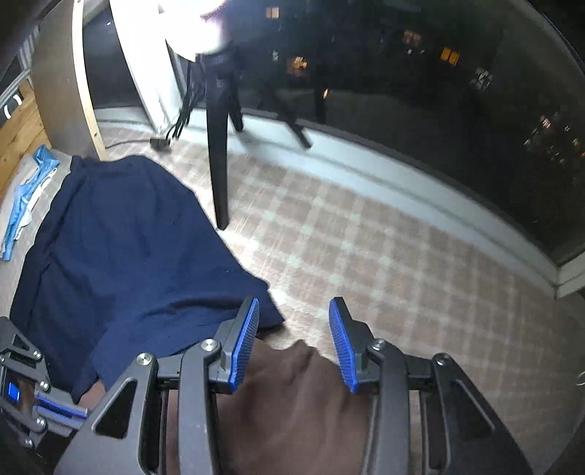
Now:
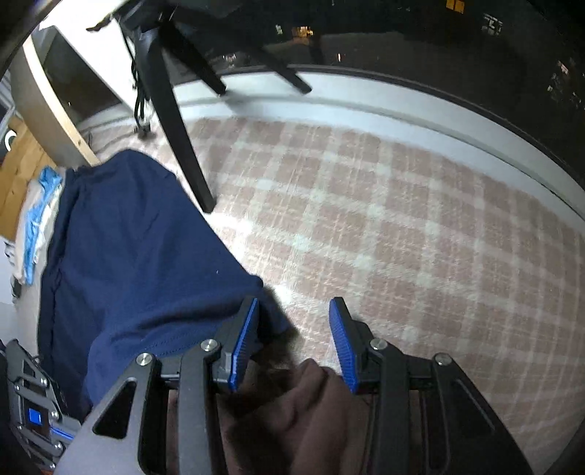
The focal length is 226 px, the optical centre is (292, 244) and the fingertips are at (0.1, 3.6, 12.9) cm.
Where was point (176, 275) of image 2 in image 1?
[184, 274]
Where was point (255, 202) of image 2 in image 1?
[261, 227]
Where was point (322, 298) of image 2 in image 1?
[306, 301]
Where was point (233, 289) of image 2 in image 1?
[237, 289]
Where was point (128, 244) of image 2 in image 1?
[136, 241]
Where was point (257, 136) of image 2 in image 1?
[264, 176]
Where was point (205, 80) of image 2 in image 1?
[231, 115]
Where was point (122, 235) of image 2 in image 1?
[130, 233]
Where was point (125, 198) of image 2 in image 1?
[137, 200]
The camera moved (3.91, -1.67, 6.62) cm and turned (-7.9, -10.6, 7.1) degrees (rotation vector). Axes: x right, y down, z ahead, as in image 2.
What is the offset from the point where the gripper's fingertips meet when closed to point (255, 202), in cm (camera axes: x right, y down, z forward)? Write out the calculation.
Match in image 1: (261, 227)
Lens distortion: small
Without the rotation = (261, 227) rotated by (7.9, 10.6, -7.1) degrees = (299, 197)
Shift in x = 299 - 255 = 44 px
Pixels from centre = 299 - 292 = 7 px
Depth = (focal length * move right - pixels from centre * move ahead) / shift = (226 * 3.91 - 7 * 6.62) / 44 = (883.66 - 46.34) / 44 = 837.32 / 44 = 19.0 cm
Right of the camera = (x - centre x) * depth / focal length = (255 - 292) * 19.0 / 226 = -3.1 cm
Down from the camera = (y - centre y) * depth / focal length = (202 - 244) * 19.0 / 226 = -3.5 cm
From the fingertips = (right, down, depth) - fingertips = (-3.1, -3.5, 19.0) - (0.1, 3.6, 12.9) = (-3.2, -7.1, 6.1) cm
Between the fingers? no
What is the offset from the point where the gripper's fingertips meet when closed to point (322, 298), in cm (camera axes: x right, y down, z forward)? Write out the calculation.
Match in image 1: (306, 301)
Lens distortion: small
Without the rotation = (306, 301) rotated by (7.9, 10.6, -7.1) degrees = (353, 265)
Shift in y = 265 - 298 = -33 px
Pixels from centre = 265 - 244 = 21 px
Depth = (focal length * move down - pixels from centre * move ahead) / shift = (226 * (-1.67) - 21 * 6.62) / (-33) = (-377.42 - 139.02) / (-33) = -516.44 / (-33) = 15.6 cm
Right of the camera: about 2.1 cm
Down from the camera: about 3.9 cm
From the fingertips = (right, down, depth) - fingertips = (2.1, 3.9, 15.6) - (0.1, 3.6, 12.9) = (2.0, 0.3, 2.7) cm
Between the fingers? no
